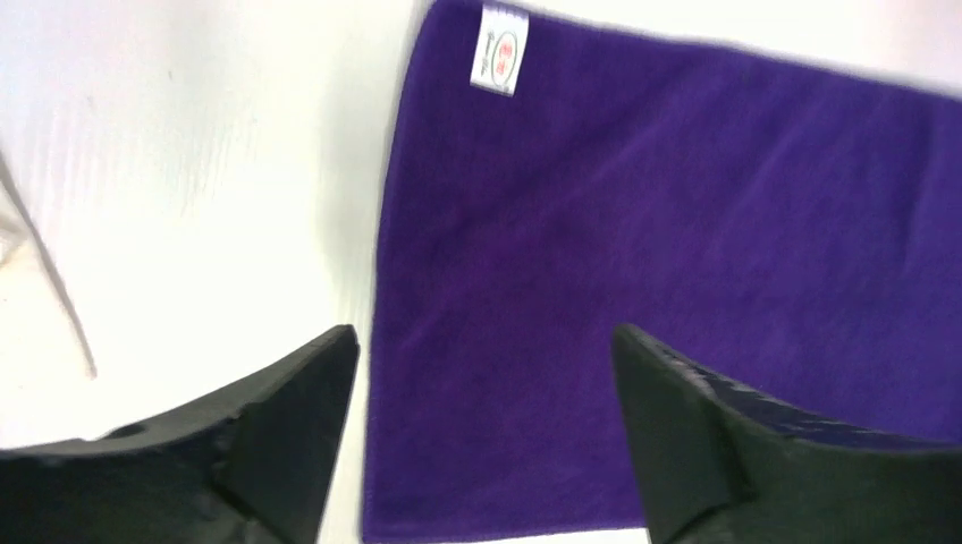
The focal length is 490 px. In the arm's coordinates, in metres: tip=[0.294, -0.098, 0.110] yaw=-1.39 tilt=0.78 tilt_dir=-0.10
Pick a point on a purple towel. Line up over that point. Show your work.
Purple towel: pixel (699, 192)
Going straight down, the gripper lands at: (431, 283)
Gap right in the picture ≈ 0.154 m
Gap up in the picture ≈ 0.045 m
Picture right, in the arm's axes = (cos(yaw), sin(yaw)) = (cos(-1.39), sin(-1.39)) = (0.180, -0.984)
Picture up, in the arm's axes = (-sin(yaw), cos(yaw)) = (0.984, 0.180)
Move = gap right · picture right + gap up · picture up = 0.154 · (0.180, -0.984) + 0.045 · (0.984, 0.180) = (0.072, -0.143) m
Goal = tip + move = (0.294, -0.098) + (0.072, -0.143) = (0.366, -0.241) m
Length of the move = √(0.072² + (-0.143)²) = 0.160 m
Lined up to begin with (within 0.02 m)? 0.160 ≥ 0.02, so no
